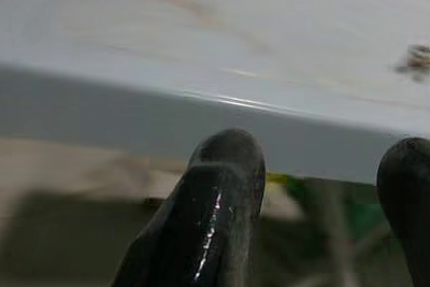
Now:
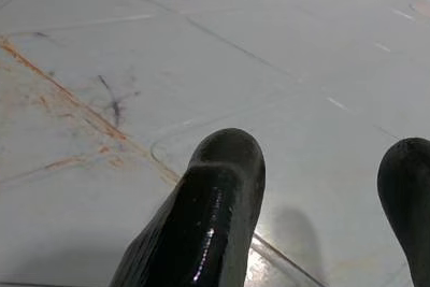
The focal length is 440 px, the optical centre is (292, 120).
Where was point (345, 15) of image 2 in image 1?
out of view
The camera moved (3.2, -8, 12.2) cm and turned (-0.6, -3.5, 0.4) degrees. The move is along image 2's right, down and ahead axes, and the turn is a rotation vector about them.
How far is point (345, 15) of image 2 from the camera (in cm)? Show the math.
Same point in image 1: out of view, so can't triangulate
Estimated depth: about 39.6 cm
